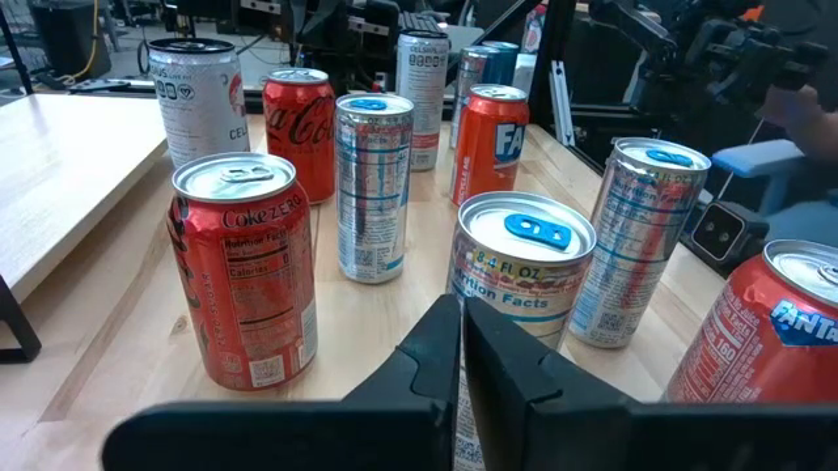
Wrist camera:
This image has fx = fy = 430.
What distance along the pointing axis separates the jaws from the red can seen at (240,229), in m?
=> 0.078 m
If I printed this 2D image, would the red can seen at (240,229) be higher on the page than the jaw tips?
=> yes
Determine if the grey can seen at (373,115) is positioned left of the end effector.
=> yes
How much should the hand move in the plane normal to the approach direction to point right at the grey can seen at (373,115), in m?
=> left by 0.042 m and up by 0.037 m
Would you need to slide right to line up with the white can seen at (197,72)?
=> no
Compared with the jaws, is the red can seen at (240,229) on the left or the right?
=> left
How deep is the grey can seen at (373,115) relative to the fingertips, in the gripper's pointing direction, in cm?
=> 18.2 cm
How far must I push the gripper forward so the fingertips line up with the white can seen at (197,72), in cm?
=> 20.4 cm
